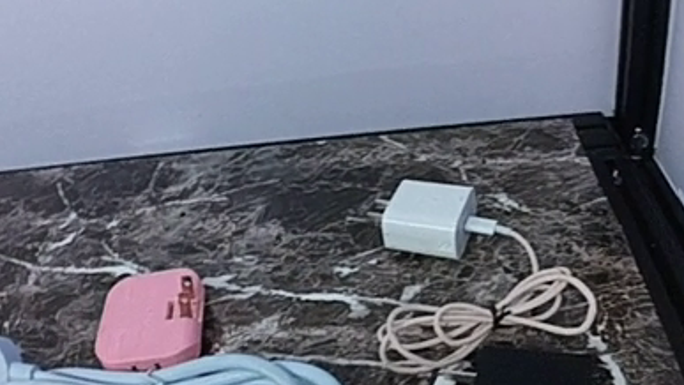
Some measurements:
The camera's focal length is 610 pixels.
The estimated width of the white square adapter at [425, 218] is 4.6 centimeters.
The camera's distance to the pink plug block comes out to 27.8 centimeters.
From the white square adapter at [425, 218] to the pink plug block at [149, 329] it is 15.7 centimeters.
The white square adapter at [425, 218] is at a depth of 32.3 centimeters.
